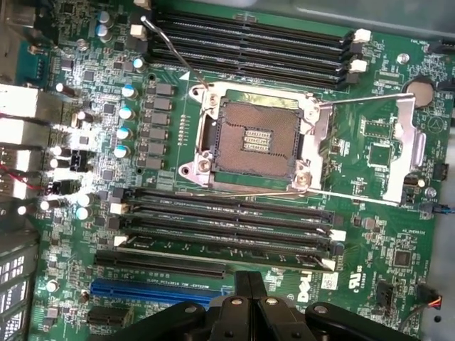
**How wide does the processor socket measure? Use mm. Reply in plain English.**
Measured across, the processor socket comes to 58 millimetres.

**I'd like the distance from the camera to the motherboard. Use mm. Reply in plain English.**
The motherboard has a depth from the camera of 207 millimetres.

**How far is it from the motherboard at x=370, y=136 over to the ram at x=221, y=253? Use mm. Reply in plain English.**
The motherboard and the ram are 138 millimetres apart.

